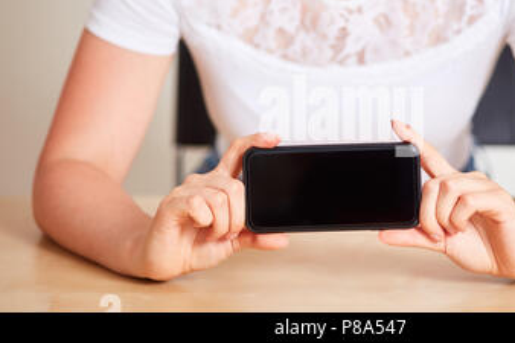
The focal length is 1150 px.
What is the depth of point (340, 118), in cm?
119.9
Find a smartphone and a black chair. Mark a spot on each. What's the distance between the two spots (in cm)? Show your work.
Smartphone: at (332, 188), depth ≈ 83.4 cm
Black chair: at (486, 121), depth ≈ 157.4 cm
Difference across the image ≈ 21.2 cm
Depth difference = 157.4 - 83.4 = 74.0 cm
Distance = √(difference across the image² + depth difference²) = √(21.2² + 74.0²) = 77.0 cm
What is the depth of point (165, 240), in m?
0.86
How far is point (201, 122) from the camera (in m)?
1.63
